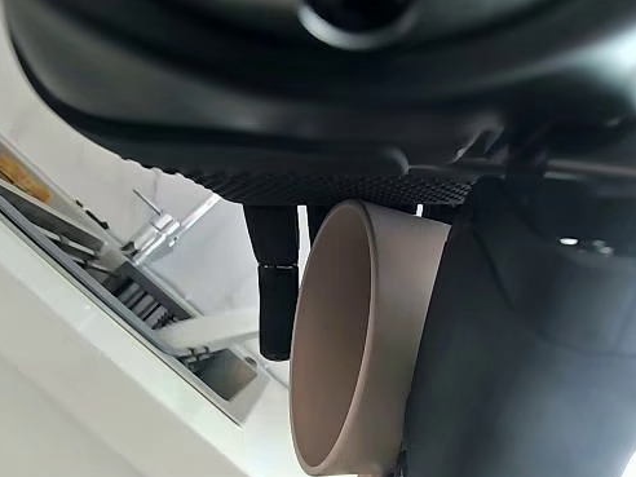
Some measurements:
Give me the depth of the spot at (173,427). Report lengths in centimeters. 27.9 centimeters, roughly.
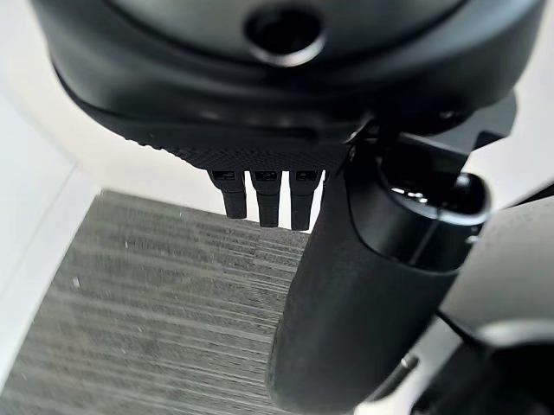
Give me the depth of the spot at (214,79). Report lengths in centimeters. 4.9 centimeters, roughly.
